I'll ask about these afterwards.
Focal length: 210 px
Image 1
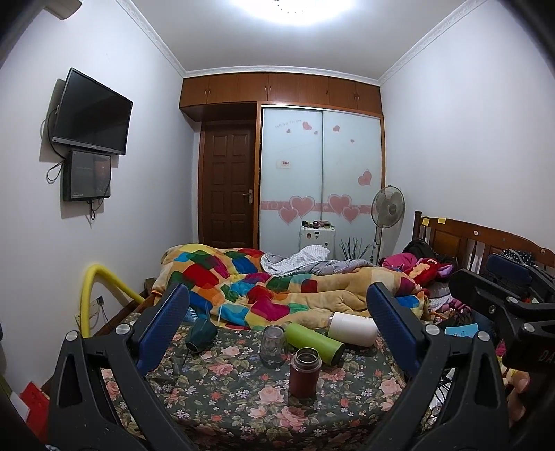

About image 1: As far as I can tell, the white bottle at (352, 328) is 49.5 cm from the camera.
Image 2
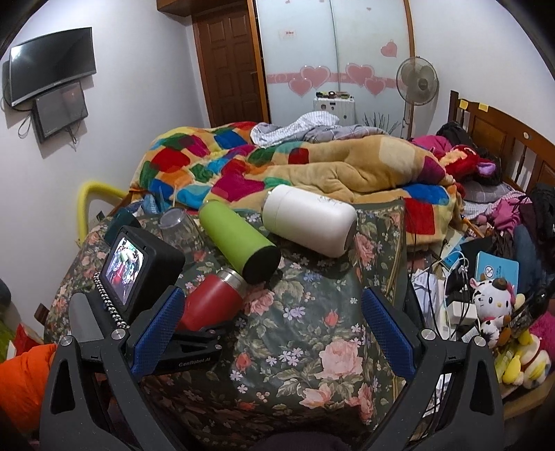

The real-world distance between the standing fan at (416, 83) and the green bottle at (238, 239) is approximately 178.9 cm.
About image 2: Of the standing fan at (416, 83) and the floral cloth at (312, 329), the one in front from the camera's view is the floral cloth.
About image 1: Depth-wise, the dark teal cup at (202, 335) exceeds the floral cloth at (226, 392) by 13.1 cm.
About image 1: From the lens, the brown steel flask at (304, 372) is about 32.5 cm away.
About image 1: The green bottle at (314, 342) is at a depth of 47.3 cm.
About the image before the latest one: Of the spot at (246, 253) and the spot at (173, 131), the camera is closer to the spot at (246, 253).
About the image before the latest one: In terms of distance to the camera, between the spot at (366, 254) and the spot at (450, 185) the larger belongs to the spot at (366, 254).
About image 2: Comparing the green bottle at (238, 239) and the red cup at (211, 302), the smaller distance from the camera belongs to the red cup.
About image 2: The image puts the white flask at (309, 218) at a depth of 29.8 cm.
